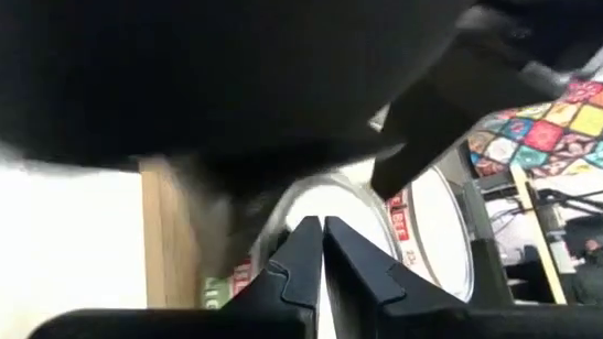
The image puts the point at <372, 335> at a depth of 0.2 ft.
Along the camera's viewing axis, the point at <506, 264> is 8.1 ft out.
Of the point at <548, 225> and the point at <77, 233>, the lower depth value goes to the point at <77, 233>.
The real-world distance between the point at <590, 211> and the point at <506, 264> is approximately 2.1 ft.
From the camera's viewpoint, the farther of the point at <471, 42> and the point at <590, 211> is the point at <590, 211>.
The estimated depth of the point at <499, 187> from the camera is 8.6 ft.
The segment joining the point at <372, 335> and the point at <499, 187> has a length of 9.6 ft.
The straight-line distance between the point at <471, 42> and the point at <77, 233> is 0.8 ft.
